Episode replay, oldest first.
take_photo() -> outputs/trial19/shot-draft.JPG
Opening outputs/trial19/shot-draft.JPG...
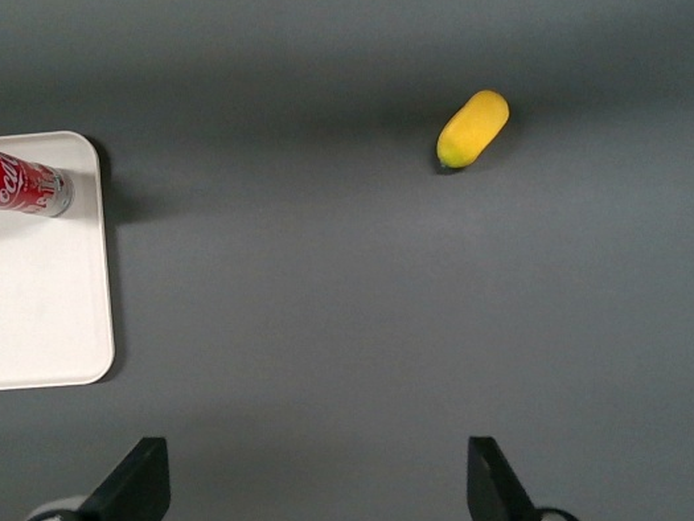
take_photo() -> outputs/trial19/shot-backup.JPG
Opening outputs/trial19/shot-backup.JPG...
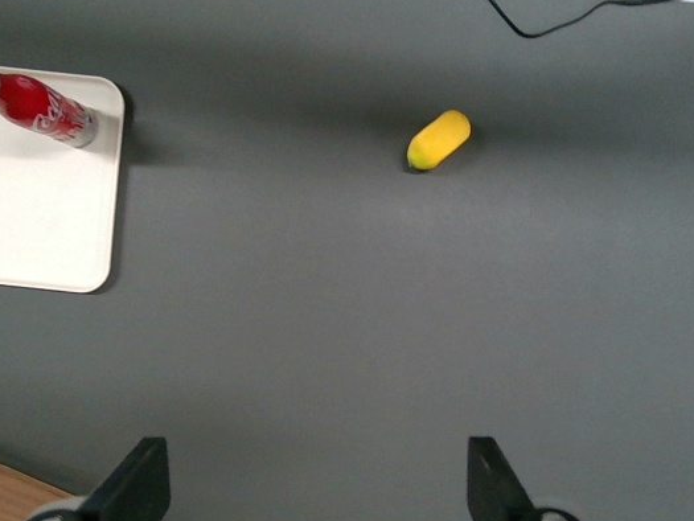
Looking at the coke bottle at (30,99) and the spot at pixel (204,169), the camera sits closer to the coke bottle at (30,99).
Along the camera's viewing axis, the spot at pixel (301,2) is 63.7 cm out.
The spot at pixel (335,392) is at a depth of 64.6 cm.
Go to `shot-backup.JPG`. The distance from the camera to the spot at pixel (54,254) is 63.5 cm.
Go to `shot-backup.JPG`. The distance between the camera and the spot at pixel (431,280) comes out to 64.6 cm.
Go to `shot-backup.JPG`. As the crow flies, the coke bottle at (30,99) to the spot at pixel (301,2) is 33.4 cm.
